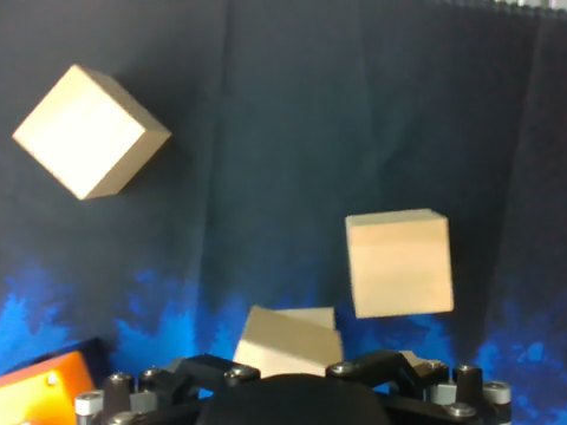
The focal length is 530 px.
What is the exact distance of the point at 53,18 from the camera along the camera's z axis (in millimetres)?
392

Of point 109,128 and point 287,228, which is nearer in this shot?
point 109,128

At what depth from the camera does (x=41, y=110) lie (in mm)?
341

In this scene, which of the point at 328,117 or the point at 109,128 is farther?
the point at 328,117

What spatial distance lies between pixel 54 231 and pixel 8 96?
0.343 feet

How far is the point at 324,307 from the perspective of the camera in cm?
40.3

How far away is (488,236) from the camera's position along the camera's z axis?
1.278 feet

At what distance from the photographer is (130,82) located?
0.39 meters

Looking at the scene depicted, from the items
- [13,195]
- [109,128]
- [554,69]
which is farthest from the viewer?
[13,195]

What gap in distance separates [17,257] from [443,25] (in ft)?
1.18

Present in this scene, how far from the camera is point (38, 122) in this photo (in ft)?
1.12

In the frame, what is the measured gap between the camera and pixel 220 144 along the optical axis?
1.295 feet

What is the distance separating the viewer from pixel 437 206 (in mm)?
390

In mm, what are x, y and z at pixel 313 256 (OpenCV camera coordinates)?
(23, 33, 400)

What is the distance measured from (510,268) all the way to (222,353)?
0.740 ft

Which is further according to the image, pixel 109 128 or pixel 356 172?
pixel 356 172

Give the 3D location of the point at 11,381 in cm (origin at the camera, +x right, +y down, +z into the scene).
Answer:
(-18.3, 11.4, 36.9)

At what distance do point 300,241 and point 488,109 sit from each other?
167 mm

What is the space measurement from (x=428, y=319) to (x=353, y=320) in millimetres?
56

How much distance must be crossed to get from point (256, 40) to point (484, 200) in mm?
202

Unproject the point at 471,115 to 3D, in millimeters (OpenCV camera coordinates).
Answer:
(136, -70, 381)

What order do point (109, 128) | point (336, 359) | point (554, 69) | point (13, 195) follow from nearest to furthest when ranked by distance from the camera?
point (336, 359), point (109, 128), point (554, 69), point (13, 195)

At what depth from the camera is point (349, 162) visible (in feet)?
1.28
